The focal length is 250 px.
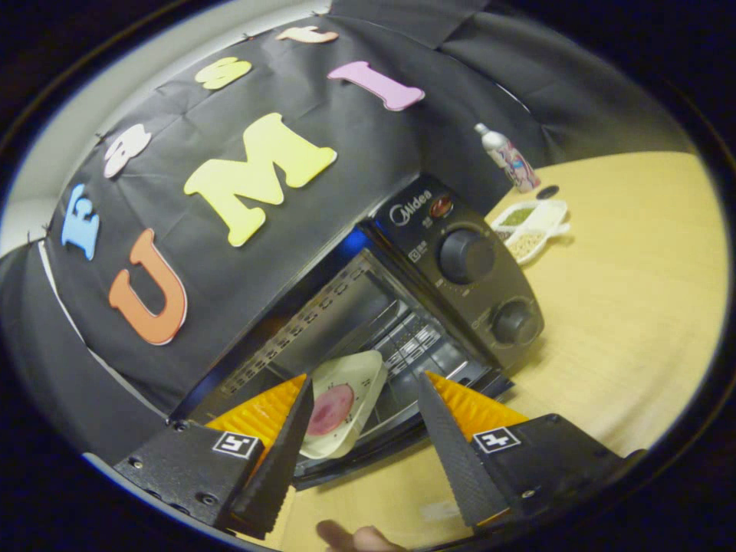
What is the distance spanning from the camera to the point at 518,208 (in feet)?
1.291

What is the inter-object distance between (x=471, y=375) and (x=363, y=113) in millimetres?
654

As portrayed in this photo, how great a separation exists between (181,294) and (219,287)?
12.1 cm

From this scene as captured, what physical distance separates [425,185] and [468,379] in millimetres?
177

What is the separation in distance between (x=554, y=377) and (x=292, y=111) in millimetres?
753

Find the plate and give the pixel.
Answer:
[363, 380]

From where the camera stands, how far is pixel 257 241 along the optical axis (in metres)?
0.515

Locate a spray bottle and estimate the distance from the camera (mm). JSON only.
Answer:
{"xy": [508, 158], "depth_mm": 386}

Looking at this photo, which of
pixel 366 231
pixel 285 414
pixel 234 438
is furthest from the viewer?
pixel 366 231

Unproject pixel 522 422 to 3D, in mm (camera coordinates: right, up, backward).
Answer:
(59, -62, -64)

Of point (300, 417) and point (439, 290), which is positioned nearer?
point (300, 417)

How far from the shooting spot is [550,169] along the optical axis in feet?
1.383

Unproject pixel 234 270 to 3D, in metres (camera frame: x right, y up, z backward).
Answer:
(-0.305, 0.016, -0.510)

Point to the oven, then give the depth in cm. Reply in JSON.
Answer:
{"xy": [457, 257], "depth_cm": 13.6}

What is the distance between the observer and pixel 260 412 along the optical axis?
8.7cm

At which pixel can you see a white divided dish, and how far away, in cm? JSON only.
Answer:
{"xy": [530, 224], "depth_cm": 33.1}

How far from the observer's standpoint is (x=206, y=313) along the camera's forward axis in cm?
50.5

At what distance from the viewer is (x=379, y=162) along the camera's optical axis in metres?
0.530

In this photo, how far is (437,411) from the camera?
0.321 feet

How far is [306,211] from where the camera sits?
524 millimetres

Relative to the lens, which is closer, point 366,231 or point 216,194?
point 366,231
